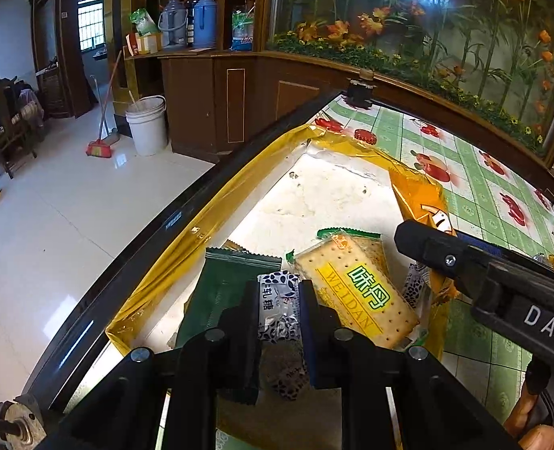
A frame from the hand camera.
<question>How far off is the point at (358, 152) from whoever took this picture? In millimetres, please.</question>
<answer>Estimated at 279 mm.</answer>
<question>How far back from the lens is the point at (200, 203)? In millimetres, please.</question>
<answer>Somewhere near 240 mm.</answer>
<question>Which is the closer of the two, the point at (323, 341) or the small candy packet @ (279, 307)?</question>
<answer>Closer: the point at (323, 341)</answer>
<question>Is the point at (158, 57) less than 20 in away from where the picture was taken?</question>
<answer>no</answer>
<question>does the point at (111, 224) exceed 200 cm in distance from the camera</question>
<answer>no</answer>
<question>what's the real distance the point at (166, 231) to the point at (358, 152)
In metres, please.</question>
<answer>Roughly 0.231 m.</answer>
